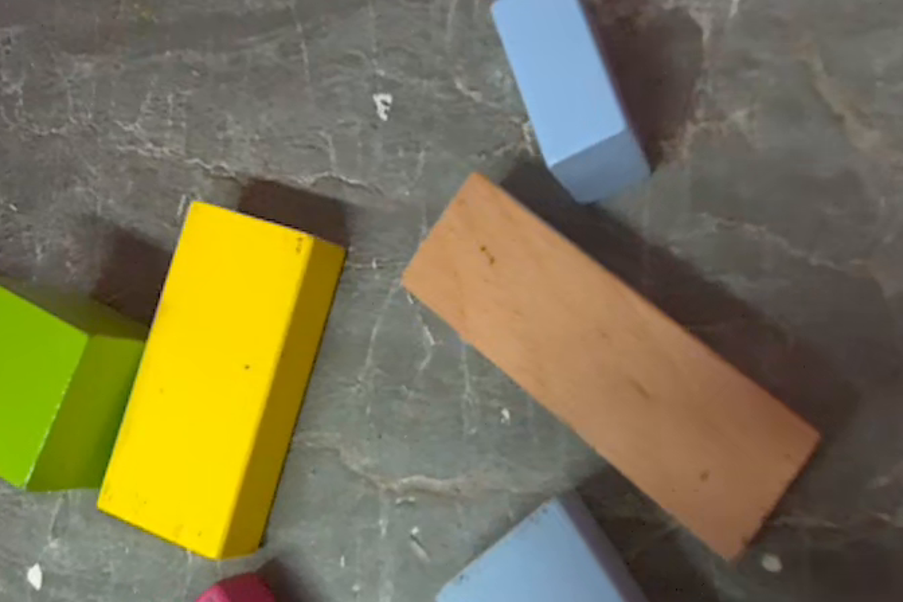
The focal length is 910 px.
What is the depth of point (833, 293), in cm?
16.1
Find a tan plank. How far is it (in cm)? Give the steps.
Pixel: (671, 413)
Opposite edges: (428, 233), (779, 500)
Span in the image = √((779 − 428)² + (500 − 233)²) = 441 px
True span ≈ 7.4 cm
Depth = focal length × true span / span in the image = 910 × 7.4 / 441 = 15.3 cm
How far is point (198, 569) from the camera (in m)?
0.19
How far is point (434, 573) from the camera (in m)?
0.17
